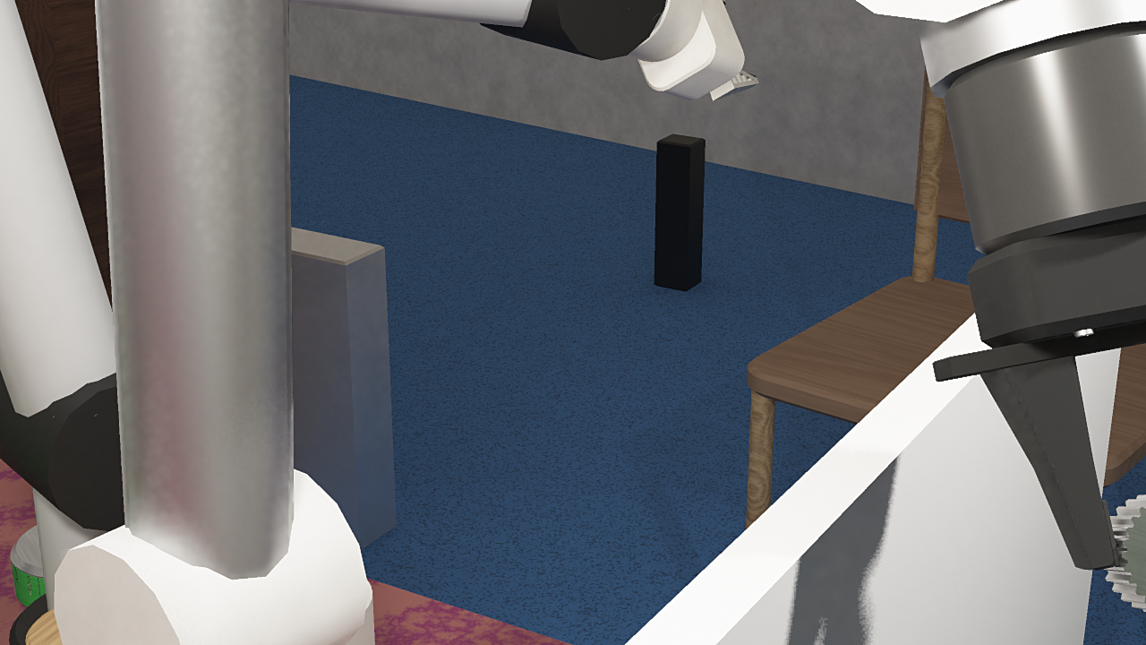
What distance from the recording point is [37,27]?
2.105 meters

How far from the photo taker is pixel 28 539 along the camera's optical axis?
1.097m

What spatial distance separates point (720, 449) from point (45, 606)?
1854 millimetres

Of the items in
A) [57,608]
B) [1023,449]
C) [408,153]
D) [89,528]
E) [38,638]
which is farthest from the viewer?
[408,153]

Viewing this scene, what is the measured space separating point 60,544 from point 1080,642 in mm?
559

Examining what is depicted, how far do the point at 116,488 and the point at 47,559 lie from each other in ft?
0.245

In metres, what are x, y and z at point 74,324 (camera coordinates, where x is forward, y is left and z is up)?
(0.903, 0.266, -0.001)

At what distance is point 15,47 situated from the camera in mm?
845

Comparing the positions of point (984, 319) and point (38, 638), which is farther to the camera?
point (38, 638)

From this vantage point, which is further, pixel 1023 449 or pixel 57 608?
pixel 57 608

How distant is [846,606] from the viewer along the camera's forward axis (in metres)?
0.523

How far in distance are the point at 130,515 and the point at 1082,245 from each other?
44.7cm

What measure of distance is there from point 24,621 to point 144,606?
328 millimetres

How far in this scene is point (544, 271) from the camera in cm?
359.6

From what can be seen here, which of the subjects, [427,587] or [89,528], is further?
[427,587]

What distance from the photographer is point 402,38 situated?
495.9cm

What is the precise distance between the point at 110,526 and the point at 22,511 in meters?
0.305

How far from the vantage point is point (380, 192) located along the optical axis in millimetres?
4137

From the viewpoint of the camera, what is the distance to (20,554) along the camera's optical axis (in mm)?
1078

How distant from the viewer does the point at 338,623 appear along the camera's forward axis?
77.8 cm

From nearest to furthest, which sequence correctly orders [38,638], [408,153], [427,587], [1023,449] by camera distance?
[1023,449] → [38,638] → [427,587] → [408,153]

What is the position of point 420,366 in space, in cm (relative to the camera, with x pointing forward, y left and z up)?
(311.1, 28.1, -8.2)

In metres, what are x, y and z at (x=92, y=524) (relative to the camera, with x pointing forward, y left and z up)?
(0.929, 0.264, -0.111)
